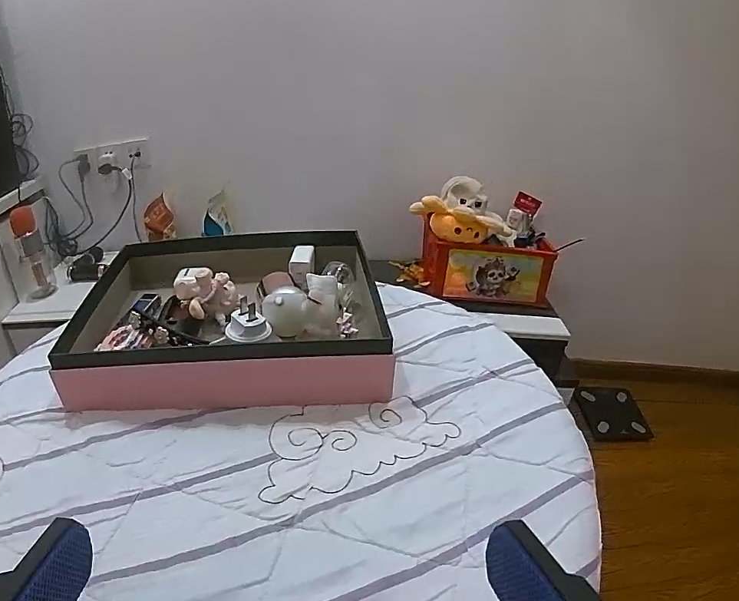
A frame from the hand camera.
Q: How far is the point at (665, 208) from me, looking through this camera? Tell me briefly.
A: About 53.0 in.
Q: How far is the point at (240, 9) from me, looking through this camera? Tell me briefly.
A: About 41.4 in.
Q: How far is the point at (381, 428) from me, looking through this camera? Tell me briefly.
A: About 13.7 in.
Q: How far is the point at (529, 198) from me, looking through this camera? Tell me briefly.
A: About 49.9 in.
